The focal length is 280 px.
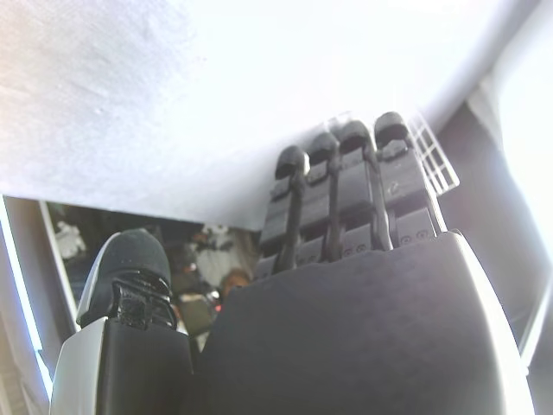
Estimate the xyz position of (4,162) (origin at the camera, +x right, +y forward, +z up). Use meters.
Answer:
(-0.241, 0.229, 0.049)

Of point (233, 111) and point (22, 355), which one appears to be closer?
point (233, 111)

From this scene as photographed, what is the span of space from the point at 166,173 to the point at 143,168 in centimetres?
3.5

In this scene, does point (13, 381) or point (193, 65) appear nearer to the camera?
point (193, 65)

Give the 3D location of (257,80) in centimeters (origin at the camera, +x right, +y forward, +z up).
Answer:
(-3.7, 28.0, 13.8)

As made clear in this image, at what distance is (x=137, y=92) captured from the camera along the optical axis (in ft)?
0.747

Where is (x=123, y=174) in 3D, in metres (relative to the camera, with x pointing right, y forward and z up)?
(-0.199, 0.328, 0.054)

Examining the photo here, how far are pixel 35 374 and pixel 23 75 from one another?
49.1 cm

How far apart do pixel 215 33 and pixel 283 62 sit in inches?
3.18

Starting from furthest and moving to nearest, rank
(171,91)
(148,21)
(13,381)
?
(13,381) > (171,91) > (148,21)

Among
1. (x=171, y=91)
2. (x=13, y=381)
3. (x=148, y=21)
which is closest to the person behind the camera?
(x=148, y=21)

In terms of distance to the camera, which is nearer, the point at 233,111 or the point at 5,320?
the point at 233,111

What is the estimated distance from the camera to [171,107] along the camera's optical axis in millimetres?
261

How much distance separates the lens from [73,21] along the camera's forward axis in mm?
156

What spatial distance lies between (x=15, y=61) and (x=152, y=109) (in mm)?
99

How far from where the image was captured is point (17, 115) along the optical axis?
7.70 inches

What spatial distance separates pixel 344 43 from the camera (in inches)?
11.15

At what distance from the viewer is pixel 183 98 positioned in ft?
0.846

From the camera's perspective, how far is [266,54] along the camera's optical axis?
0.830 feet

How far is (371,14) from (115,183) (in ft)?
1.083

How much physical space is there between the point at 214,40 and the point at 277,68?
0.253ft

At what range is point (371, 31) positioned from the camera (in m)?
0.285

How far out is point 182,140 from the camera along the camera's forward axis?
1.047 ft
